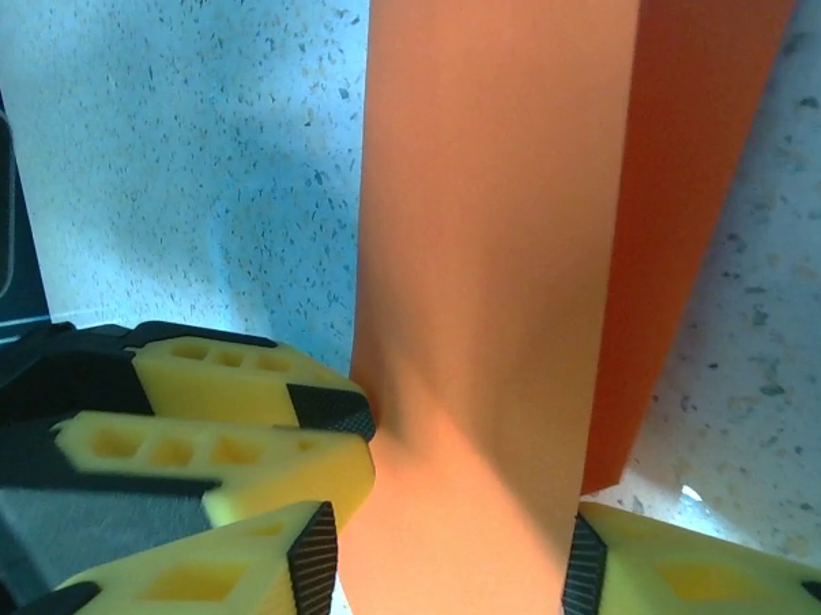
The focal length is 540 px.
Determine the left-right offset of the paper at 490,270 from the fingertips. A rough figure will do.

right: 1cm

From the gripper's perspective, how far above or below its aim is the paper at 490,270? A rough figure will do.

up: 3cm

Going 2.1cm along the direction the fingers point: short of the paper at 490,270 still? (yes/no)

yes

